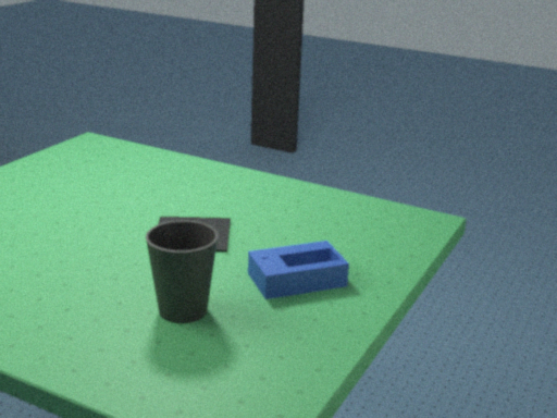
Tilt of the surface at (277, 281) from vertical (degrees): 0
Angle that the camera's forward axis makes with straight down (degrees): 66
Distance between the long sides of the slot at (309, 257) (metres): 0.04
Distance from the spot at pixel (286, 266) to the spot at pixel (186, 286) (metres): 0.15
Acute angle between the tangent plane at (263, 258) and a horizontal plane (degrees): 0
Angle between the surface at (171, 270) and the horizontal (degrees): 83
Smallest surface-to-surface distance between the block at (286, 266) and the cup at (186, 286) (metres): 0.07
